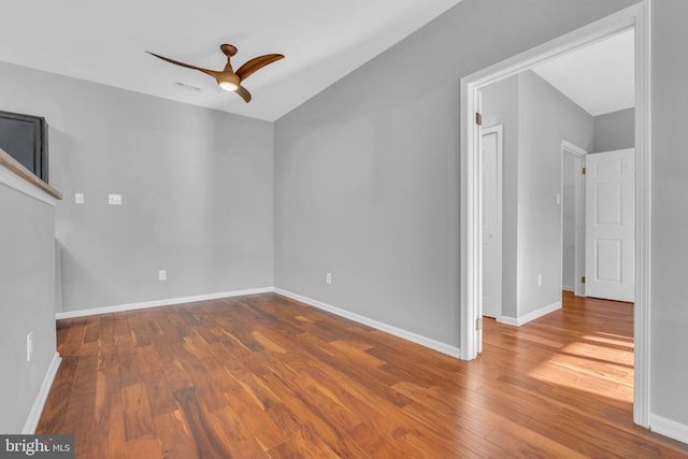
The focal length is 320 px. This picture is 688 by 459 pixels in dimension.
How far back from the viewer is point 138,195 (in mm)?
3799

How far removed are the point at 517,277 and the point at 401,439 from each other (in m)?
2.33

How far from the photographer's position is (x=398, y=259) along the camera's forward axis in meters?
2.86

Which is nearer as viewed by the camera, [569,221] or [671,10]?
[671,10]

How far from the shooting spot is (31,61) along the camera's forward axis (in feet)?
10.2

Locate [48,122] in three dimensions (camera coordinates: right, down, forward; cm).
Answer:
(-306, -111, 330)

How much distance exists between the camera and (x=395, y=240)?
289 centimetres

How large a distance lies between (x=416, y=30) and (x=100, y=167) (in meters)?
3.59

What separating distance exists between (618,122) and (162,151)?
6.15 m

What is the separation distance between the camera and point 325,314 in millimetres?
3547

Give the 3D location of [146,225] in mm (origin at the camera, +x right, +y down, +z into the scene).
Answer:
(-2387, -52, 3852)

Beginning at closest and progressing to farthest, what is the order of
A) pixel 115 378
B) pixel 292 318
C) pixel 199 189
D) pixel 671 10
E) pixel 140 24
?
pixel 671 10 → pixel 115 378 → pixel 140 24 → pixel 292 318 → pixel 199 189

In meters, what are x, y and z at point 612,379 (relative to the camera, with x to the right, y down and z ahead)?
(1.68, 0.94, 2.00)

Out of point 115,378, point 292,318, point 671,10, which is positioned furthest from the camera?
point 292,318

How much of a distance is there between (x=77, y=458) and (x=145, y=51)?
312 centimetres

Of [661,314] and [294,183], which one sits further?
[294,183]

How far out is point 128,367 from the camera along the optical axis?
2184 mm

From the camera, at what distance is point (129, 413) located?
1632 mm

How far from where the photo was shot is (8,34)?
268 centimetres

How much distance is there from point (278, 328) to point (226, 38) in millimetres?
2632

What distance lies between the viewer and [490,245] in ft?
11.2

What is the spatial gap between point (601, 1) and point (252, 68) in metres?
2.39

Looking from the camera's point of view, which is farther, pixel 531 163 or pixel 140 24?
pixel 531 163
